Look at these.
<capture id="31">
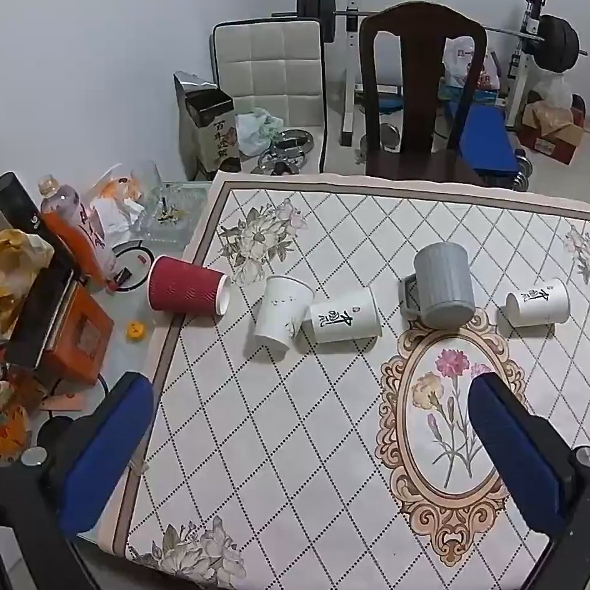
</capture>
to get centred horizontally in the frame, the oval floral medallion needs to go left.
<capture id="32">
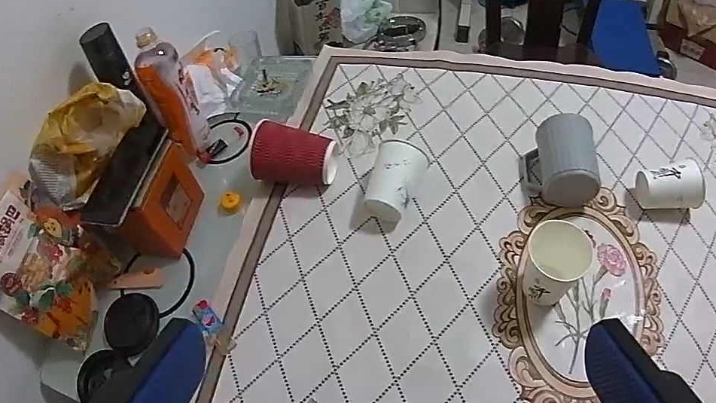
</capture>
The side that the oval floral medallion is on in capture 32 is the right.
